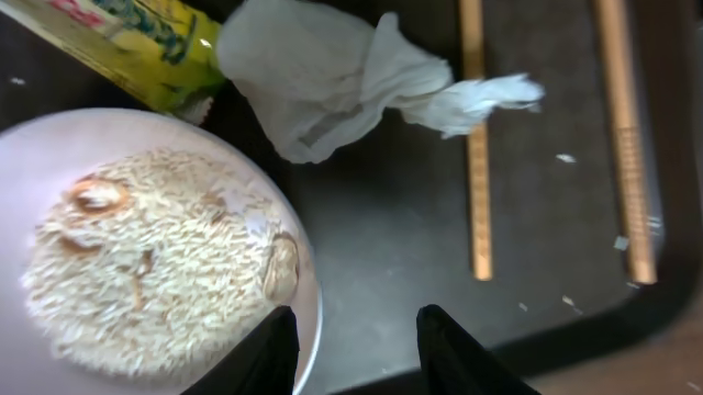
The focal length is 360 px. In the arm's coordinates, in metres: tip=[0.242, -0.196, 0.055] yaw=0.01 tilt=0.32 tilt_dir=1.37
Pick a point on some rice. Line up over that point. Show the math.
Rice: at (145, 274)
Going straight down, the gripper lands at: (341, 254)
Offset right in the image ≈ -0.078 m
Offset up in the image ≈ -0.004 m
Image right, in the arm's axes = (cos(yaw), sin(yaw)) = (cos(0.01), sin(0.01)) = (1.000, 0.010)
Image up, in the arm's axes = (-sin(yaw), cos(yaw)) = (-0.010, 1.000)
Move = offset right · image right + offset up · image up = -0.078 · (1.000, 0.010) + (-0.004) · (-0.010, 1.000) = (-0.078, -0.005) m
New position = tip + move = (0.242, -0.196) + (-0.078, -0.005) = (0.164, -0.201) m
Length of the move = √((-0.078)² + (-0.005)²) = 0.078 m
Lined up already (within 0.02 m)? 0.078 ≥ 0.02, so no
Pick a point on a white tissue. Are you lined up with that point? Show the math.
White tissue: at (321, 69)
Going straight down, the gripper lands at: (341, 254)
Offset right in the image ≈ -0.009 m
Offset up in the image ≈ 0.073 m
Image right, in the arm's axes = (cos(yaw), sin(yaw)) = (cos(0.01), sin(0.01)) = (1.000, 0.010)
Image up, in the arm's axes = (-sin(yaw), cos(yaw)) = (-0.010, 1.000)
Move = offset right · image right + offset up · image up = -0.009 · (1.000, 0.010) + 0.073 · (-0.010, 1.000) = (-0.010, 0.073) m
New position = tip + move = (0.242, -0.196) + (-0.010, 0.073) = (0.232, -0.123) m
Length of the move = √((-0.010)² + 0.073²) = 0.074 m
Lined up (within 0.02 m)? 0.074 ≥ 0.02, so no
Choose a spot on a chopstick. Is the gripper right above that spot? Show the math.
Chopstick: at (609, 25)
Going straight down, the gripper lands at: (341, 254)
Offset right in the image ≈ 0.109 m
Offset up in the image ≈ 0.098 m
Image right, in the arm's axes = (cos(yaw), sin(yaw)) = (cos(0.01), sin(0.01)) = (1.000, 0.010)
Image up, in the arm's axes = (-sin(yaw), cos(yaw)) = (-0.010, 1.000)
Move = offset right · image right + offset up · image up = 0.109 · (1.000, 0.010) + 0.098 · (-0.010, 1.000) = (0.108, 0.099) m
New position = tip + move = (0.242, -0.196) + (0.108, 0.099) = (0.350, -0.097) m
Length of the move = √(0.108² + 0.099²) = 0.147 m
Lined up (within 0.02 m)? 0.147 ≥ 0.02, so no
